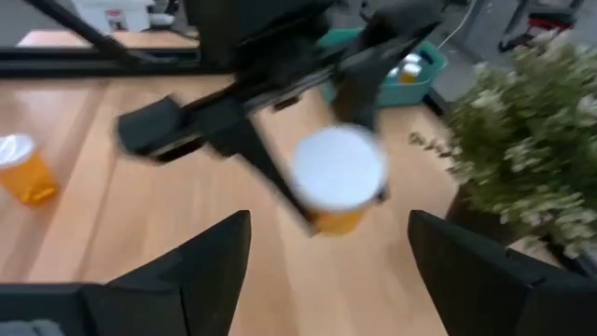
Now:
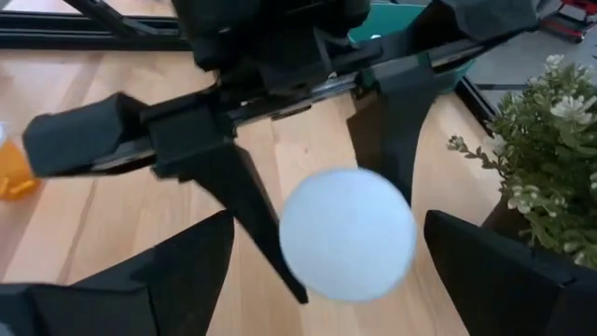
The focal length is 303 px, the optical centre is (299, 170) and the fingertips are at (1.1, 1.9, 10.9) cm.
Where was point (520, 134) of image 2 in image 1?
[463, 126]
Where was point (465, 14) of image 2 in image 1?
[395, 20]
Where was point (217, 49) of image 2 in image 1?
[236, 57]
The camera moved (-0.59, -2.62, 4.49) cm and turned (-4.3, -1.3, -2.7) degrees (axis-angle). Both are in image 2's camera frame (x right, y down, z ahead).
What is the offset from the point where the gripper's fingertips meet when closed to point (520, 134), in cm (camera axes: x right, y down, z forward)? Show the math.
In image 1: (463, 126)
Lens distortion: small
Without the rotation = (463, 126) rotated by (4.3, 1.3, 2.7) degrees = (477, 110)
Disparity in x = 477 - 520 = -43 px
Pixels from centre = 477 - 299 = 178 px
Depth = (focal length * move right - pixels from centre * move ahead) / disparity = (303 * (-0.59) - 178 * 4.49) / (-43) = (-178.77 - 799.22) / (-43) = -977.99 / (-43) = 22.7 cm
Right of the camera = (x - centre x) * depth / focal length = (520 - 299) * 22.7 / 303 = 16.6 cm
Down from the camera = (y - centre y) * depth / focal length = (134 - 170) * 22.7 / 303 = -2.7 cm
Offset = (right, down, depth) - fingertips = (16.6, -2.7, 22.7) - (1.1, 1.9, 10.9) = (15.5, -4.6, 11.8) cm
Would closing now pinch that exact spot? no
